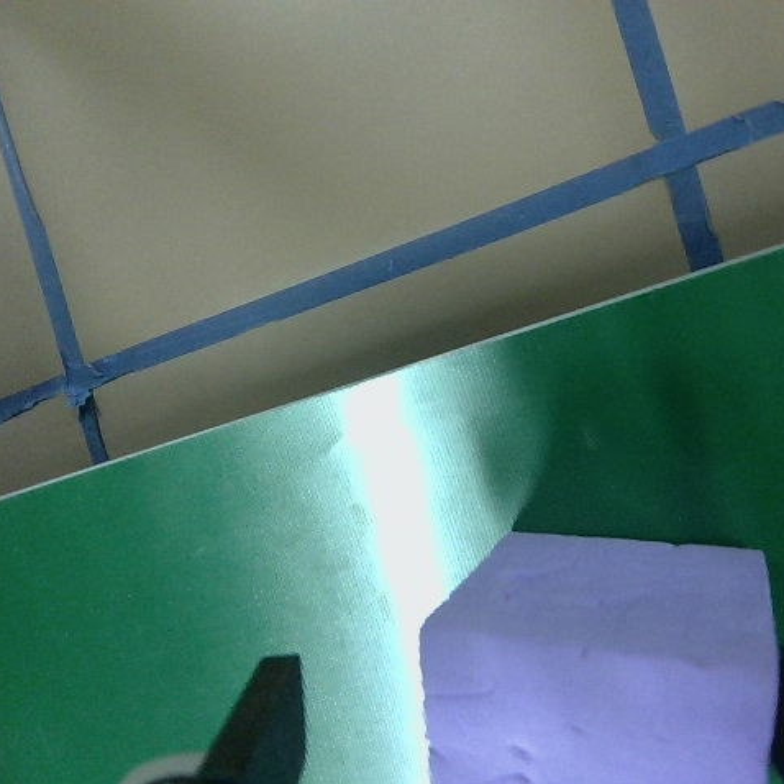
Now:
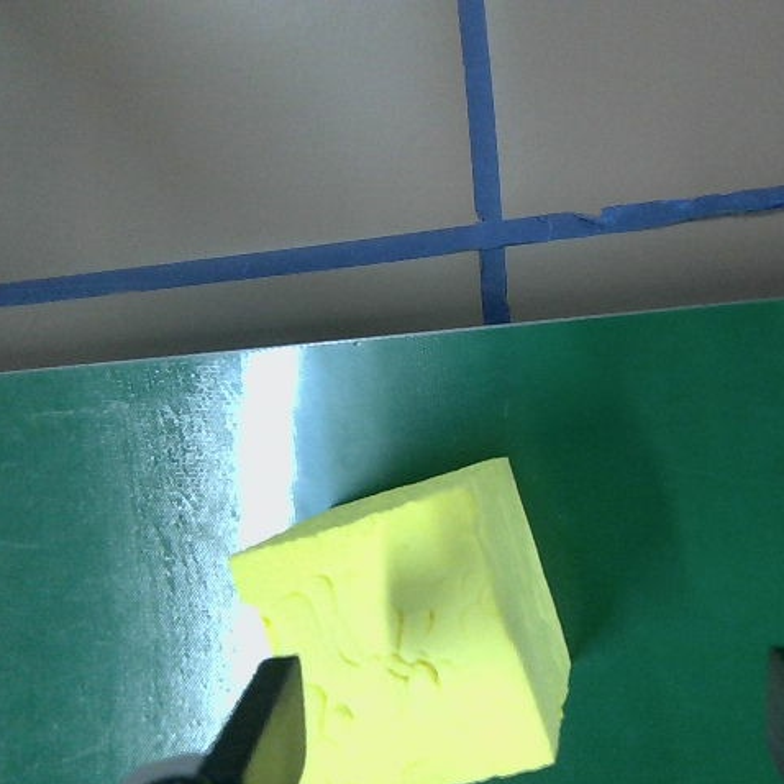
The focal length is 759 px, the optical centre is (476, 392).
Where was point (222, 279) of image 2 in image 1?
[367, 285]
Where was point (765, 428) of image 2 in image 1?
out of view
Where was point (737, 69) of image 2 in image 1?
out of view
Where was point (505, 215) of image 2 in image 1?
[690, 126]
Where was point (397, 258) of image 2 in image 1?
[567, 210]
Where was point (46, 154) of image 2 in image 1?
[146, 195]
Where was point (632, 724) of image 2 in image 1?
out of view
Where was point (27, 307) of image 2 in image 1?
[163, 365]
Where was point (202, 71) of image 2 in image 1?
[293, 55]
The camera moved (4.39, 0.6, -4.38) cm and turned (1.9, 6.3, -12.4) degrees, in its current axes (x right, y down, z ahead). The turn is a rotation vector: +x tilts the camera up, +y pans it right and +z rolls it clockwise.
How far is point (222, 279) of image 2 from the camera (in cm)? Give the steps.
In image 1: (367, 285)
Lens distortion: small
Corrected for the turn = (367, 285) rotated by (-1.9, -6.3, 12.4) degrees = (305, 278)
Parallax in x = 305 - 222 = 83 px
Pixels from centre = 305 - 476 = -171 px
Depth = (focal length × move right - pixels from centre × move ahead) / parallax = (759 × 4.39 - (-171) × (-4.38)) / 83 = (3332.01 - 748.98) / 83 = 2583.03 / 83 = 31.1 cm
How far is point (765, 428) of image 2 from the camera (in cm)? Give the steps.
In image 1: out of view, so can't triangulate
Depth ≈ 20.6 cm
